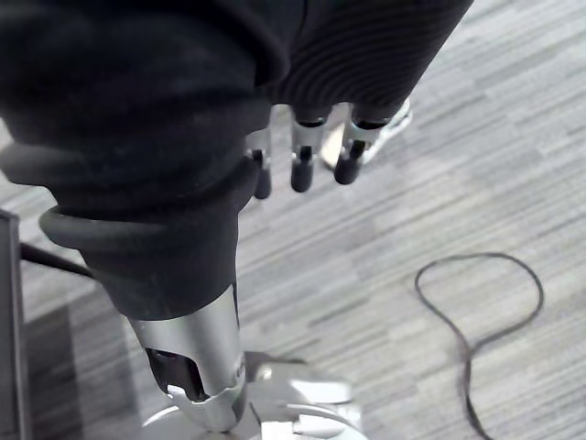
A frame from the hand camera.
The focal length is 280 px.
Question: Who's farther from the camera here, the surface at (536,64) or the surface at (201,413)?
Answer: The surface at (536,64).

Question: Tell me the distance between the surface at (551,422) and the surface at (278,277).
Answer: 20.9 inches.

Question: Which is closer: the surface at (20,394), the surface at (87,315)?
Answer: The surface at (20,394).

Question: What's the z-distance of the surface at (278,277) from the camera?
Answer: 23.6 inches.

Question: Estimate how far from the lens the surface at (423,215) is.
Answer: 22.7 inches.

Question: Find the depth of the surface at (551,422).
Answer: 17.2 inches.

